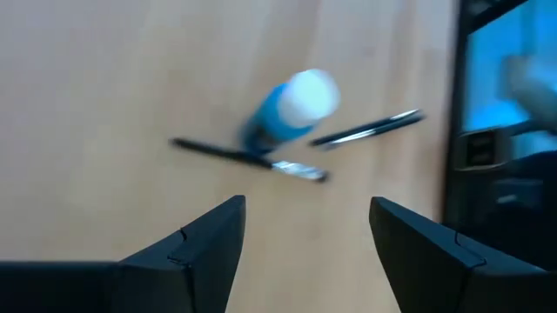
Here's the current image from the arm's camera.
Is the white cap inside 98 mm of the manipulator's finger tips?
(A) Yes
(B) No
-> A
